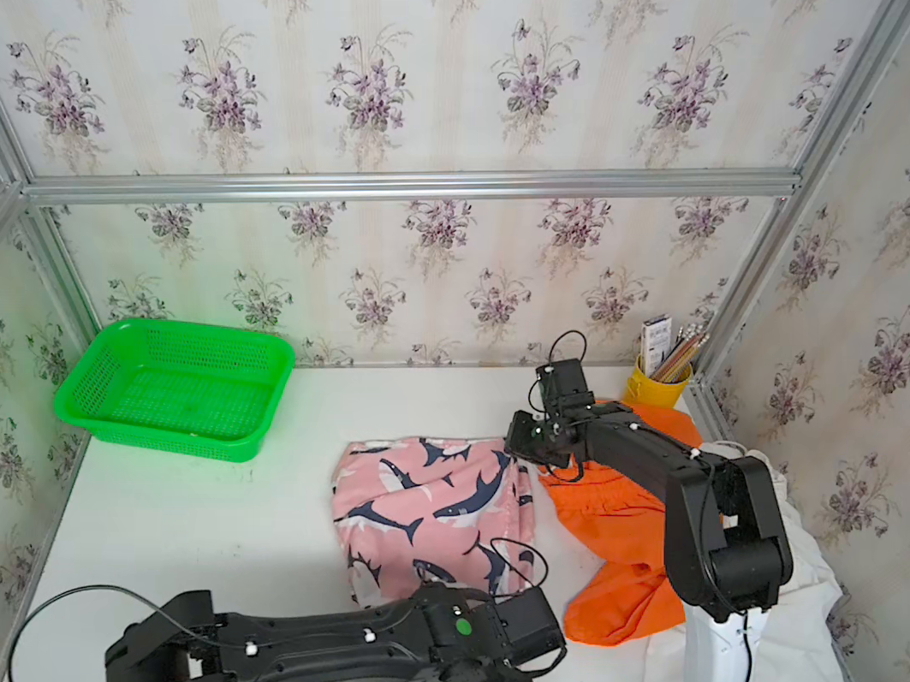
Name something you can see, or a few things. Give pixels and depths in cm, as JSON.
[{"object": "green plastic basket", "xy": [193, 389], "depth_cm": 118.7}, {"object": "pencils in cup", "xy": [667, 353], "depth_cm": 108.6}]
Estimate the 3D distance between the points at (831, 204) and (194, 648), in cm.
107.3
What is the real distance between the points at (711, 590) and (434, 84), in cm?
74.9
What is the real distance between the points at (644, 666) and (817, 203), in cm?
75.3
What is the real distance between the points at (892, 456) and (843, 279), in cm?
27.1
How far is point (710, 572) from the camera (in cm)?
55.8
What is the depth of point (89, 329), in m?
1.150
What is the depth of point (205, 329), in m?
1.185
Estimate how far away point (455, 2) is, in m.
0.816
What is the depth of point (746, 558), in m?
0.564
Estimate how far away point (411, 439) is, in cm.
108.3
